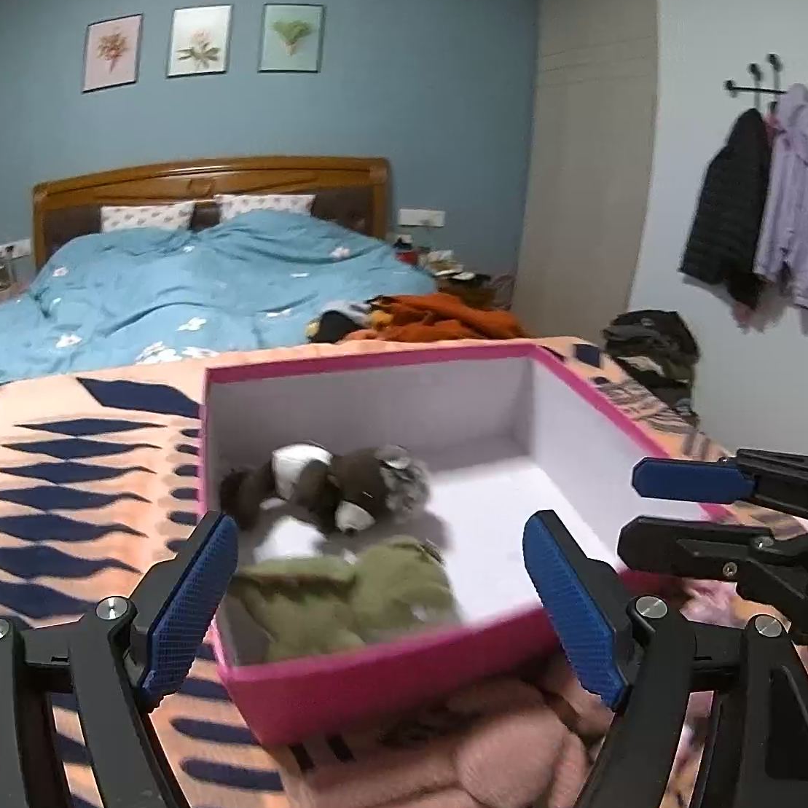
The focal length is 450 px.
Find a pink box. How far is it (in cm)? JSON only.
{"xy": [514, 438], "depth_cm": 42.6}
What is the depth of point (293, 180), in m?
1.863
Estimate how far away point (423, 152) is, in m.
2.019
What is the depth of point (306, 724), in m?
0.167
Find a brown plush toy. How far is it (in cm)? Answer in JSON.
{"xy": [364, 488], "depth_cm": 30.1}
